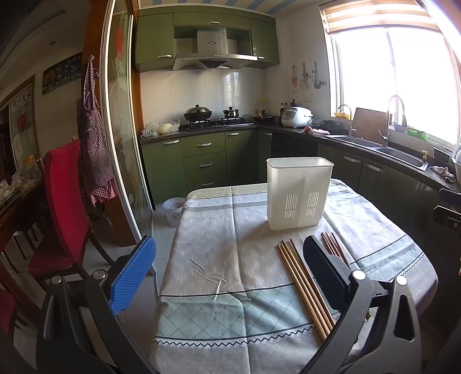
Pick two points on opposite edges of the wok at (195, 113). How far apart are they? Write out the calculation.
Real size: about 30.8 cm
Edge pixels: (183, 116), (211, 110)
Apparent size = sqrt((211 - 183)^2 + (116 - 110)^2) = 29 px
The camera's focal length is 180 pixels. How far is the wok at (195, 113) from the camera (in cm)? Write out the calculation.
Distance = focal length * real size / apparent size = 180 * 30.8 / 29 = 191.2 cm
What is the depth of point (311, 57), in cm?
142.7
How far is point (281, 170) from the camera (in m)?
0.331
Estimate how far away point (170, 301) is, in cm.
24.0
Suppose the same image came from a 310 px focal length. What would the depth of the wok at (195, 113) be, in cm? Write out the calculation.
Distance = focal length * real size / apparent size = 310 * 30.8 / 29 = 329.2 cm
